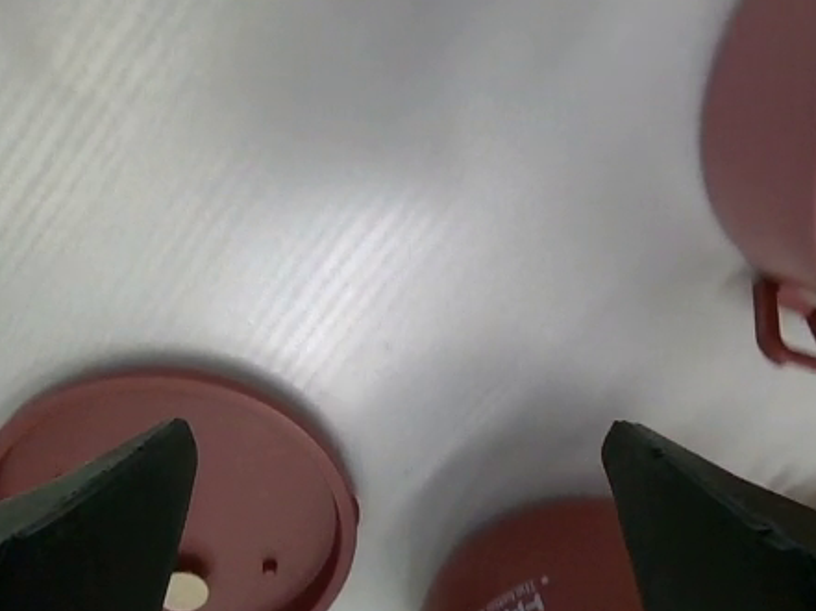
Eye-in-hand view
Measured from the fingertips, the red disc lid is 16.6 cm away.
